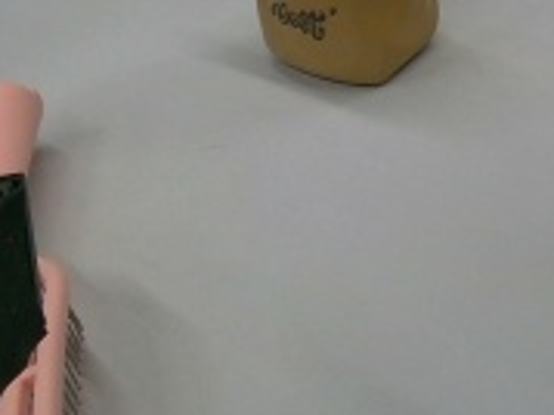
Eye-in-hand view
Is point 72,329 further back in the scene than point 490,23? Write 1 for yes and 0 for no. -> 0
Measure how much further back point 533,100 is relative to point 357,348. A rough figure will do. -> about 3 inches
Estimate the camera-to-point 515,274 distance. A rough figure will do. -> about 8 inches
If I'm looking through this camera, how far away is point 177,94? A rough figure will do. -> about 13 inches
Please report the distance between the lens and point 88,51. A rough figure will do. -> about 15 inches
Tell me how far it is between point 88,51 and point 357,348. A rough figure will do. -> about 10 inches
